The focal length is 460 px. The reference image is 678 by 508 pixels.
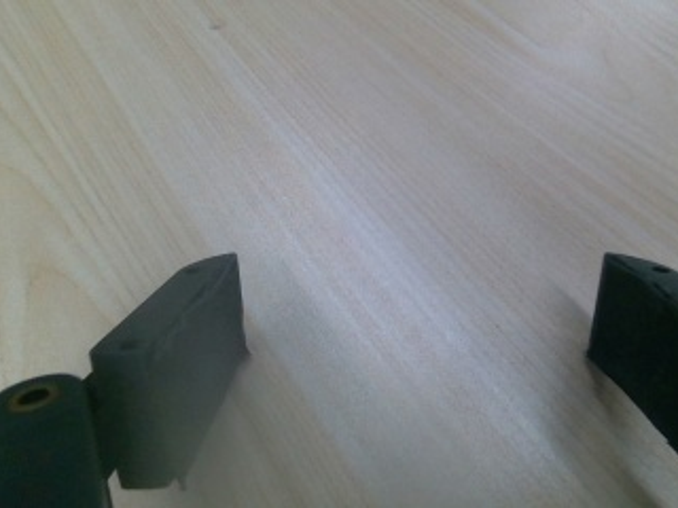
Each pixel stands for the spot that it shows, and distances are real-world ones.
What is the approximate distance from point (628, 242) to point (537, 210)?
0.077 ft

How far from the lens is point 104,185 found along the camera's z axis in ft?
0.433

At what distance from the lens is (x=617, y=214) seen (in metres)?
0.114

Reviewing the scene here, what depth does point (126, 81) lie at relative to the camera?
152mm

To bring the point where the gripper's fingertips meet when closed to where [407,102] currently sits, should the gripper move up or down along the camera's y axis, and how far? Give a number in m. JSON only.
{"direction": "up", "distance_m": 0.053}

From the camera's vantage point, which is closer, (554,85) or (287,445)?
(287,445)

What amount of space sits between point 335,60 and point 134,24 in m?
0.075

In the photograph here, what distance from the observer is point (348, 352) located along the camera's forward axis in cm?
10.3

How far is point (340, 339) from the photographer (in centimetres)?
10.4

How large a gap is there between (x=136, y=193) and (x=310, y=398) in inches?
2.94

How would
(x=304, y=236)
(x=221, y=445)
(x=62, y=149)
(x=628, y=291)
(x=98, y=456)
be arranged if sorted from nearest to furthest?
(x=98, y=456) → (x=628, y=291) → (x=221, y=445) → (x=304, y=236) → (x=62, y=149)

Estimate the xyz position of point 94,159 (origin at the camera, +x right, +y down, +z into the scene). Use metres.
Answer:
(-0.069, -0.027, 0.137)

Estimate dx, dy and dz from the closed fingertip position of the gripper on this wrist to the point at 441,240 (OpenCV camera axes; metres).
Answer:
(0.008, -0.010, 0.004)

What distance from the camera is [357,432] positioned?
0.094 m

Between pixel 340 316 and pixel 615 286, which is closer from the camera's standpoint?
pixel 615 286

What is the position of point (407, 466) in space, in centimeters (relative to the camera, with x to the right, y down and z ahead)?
(1.4, 4.2, 9.0)

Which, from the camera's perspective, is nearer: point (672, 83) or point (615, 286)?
point (615, 286)

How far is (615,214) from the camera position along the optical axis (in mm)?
114

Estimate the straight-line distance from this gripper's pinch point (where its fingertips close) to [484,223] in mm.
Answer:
25

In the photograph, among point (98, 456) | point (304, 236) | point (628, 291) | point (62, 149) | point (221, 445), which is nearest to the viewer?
point (98, 456)

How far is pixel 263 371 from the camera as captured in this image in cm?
10.2

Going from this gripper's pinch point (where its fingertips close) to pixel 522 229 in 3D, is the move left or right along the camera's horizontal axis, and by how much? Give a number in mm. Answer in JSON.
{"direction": "right", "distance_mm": 29}

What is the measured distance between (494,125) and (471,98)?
0.013 meters

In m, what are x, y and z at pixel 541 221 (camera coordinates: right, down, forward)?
(0.052, -0.008, 0.115)

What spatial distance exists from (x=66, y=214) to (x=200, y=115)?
0.152 ft

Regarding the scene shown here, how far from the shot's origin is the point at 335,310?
108 mm
